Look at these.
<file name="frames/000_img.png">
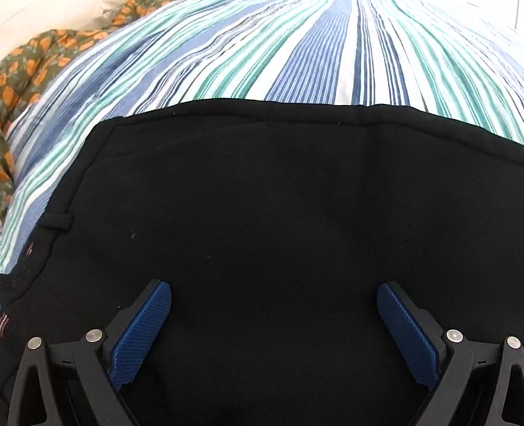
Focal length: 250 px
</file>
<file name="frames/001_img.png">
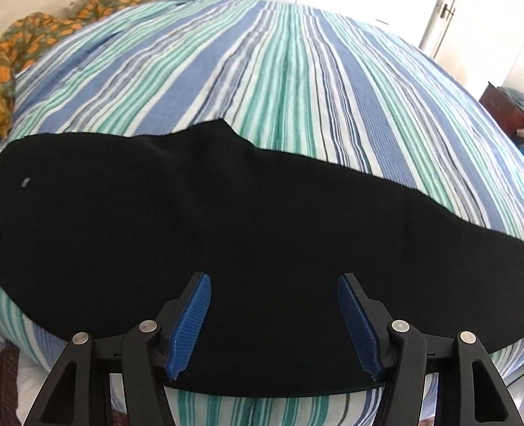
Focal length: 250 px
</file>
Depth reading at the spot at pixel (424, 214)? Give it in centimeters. Estimated at 21.7 cm.
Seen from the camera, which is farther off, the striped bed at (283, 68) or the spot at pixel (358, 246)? My answer is the striped bed at (283, 68).
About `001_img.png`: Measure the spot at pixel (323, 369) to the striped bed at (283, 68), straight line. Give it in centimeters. I'd say 48.3 cm.
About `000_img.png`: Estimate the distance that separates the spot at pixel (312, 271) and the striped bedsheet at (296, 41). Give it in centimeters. Estimated: 26.9 cm.
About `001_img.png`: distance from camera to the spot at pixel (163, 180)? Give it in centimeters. I'd estimate 20.6 cm.
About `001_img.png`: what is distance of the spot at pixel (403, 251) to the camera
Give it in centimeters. Looks like 18.5 cm.
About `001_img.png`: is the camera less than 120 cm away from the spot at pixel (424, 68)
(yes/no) yes
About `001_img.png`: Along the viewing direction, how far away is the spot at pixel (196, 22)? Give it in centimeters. 61.4 cm or so.
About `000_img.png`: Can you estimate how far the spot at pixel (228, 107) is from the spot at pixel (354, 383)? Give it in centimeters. I'd say 17.7 cm.
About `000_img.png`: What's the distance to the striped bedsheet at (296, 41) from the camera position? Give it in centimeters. It's roughly 23.9 cm from the lens.
